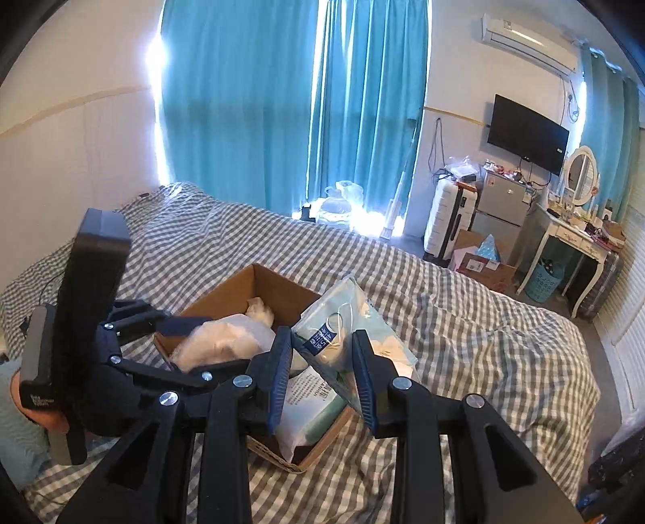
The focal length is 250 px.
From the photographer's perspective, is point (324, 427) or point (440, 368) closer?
point (324, 427)

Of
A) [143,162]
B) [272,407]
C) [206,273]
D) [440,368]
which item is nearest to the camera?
[272,407]

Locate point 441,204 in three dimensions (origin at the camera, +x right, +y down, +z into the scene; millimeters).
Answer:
(834, -462, 1559)

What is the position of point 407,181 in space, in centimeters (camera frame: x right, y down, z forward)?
(75.6, -79.6, 201.6)

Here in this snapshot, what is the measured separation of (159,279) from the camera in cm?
41.8

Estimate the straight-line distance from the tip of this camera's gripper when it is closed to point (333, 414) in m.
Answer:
0.130

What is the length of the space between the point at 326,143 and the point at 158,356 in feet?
7.407

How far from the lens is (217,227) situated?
1.951 ft

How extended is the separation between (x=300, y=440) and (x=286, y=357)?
0.139 meters

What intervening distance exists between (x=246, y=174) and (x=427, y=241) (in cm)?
139.3

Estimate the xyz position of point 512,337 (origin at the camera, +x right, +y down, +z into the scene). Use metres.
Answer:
(0.332, 0.116, 0.330)

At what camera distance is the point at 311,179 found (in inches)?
89.17

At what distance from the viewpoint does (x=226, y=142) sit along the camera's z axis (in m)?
1.218

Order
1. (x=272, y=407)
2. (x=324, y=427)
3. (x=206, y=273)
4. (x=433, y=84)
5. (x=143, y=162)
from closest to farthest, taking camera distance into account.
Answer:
(x=272, y=407) < (x=324, y=427) < (x=206, y=273) < (x=143, y=162) < (x=433, y=84)

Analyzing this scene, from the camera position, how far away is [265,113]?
1.394 metres

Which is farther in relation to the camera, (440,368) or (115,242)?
(440,368)

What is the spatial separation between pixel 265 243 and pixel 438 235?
1.511 m

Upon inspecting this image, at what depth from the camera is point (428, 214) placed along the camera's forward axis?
2.008 meters

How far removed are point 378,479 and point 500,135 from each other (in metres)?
2.135

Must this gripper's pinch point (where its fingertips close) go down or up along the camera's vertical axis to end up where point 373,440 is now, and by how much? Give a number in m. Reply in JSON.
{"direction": "down", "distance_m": 0.168}

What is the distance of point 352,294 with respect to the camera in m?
0.130

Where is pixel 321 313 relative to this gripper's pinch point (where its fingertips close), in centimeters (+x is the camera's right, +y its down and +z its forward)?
(-0.1, -1.6, -1.1)

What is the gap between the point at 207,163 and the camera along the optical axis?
1.168 metres

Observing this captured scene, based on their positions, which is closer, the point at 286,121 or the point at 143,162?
the point at 143,162

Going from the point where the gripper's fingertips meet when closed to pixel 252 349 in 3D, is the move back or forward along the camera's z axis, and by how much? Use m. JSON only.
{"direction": "forward", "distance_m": 0.112}

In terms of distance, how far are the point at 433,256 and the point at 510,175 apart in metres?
0.911

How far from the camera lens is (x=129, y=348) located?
298 millimetres
